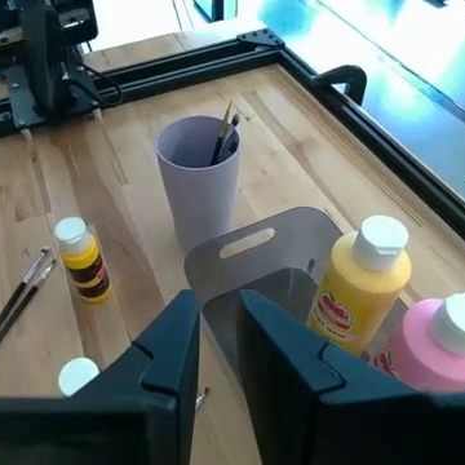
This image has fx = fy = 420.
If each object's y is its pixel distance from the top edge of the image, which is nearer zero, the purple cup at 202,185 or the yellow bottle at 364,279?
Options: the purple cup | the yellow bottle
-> the purple cup
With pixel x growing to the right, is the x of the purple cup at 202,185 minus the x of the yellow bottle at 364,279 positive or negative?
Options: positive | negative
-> negative
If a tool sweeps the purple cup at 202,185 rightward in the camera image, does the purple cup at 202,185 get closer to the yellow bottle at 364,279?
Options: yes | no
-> yes
